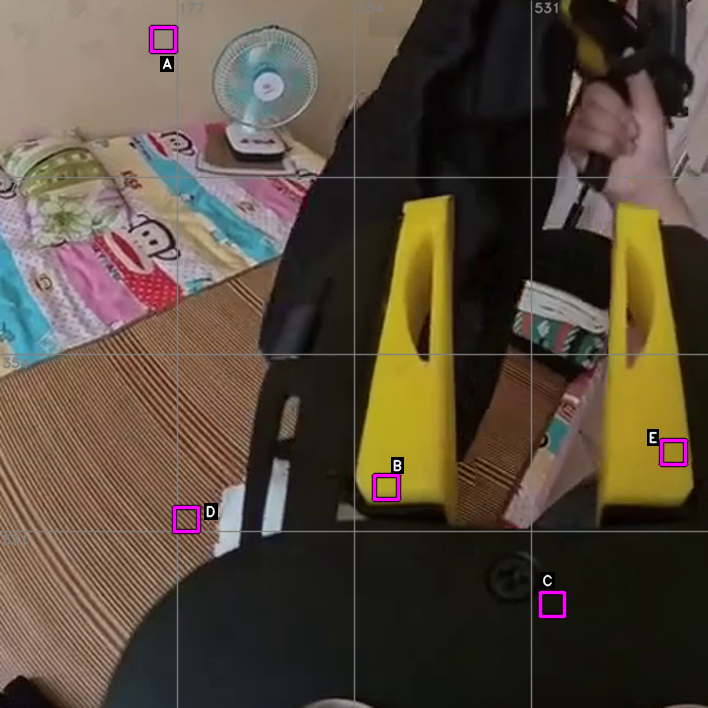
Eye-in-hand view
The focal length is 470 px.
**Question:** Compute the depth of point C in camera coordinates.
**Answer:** about 0.050 meters

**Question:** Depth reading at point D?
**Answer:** about 0.738 meters

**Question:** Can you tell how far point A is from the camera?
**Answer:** about 1.387 meters

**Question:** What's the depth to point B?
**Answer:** about 0.073 meters

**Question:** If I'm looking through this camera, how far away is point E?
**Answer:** about 0.061 meters

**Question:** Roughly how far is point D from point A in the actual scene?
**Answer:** about 1.491 meters

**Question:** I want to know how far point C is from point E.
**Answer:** about 0.031 meters

